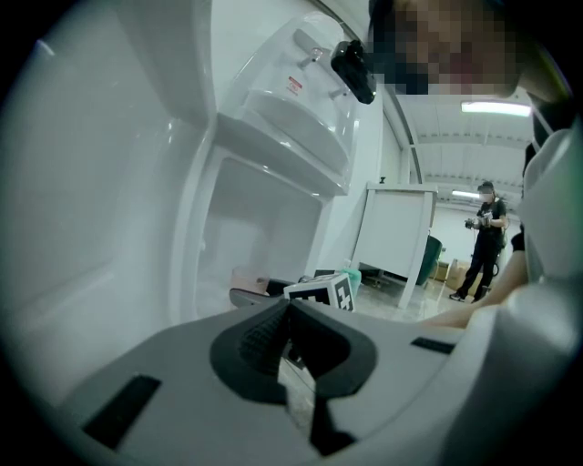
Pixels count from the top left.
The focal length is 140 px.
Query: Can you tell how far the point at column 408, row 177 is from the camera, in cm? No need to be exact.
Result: Around 219 cm.
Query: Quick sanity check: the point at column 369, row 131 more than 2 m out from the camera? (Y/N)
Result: N.
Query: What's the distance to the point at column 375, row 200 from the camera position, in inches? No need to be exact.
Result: Around 36 in.
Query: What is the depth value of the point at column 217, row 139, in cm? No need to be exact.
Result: Around 15 cm.
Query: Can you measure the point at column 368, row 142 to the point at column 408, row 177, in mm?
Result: Around 2181 mm.
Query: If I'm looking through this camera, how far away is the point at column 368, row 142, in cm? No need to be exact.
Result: Around 92 cm.
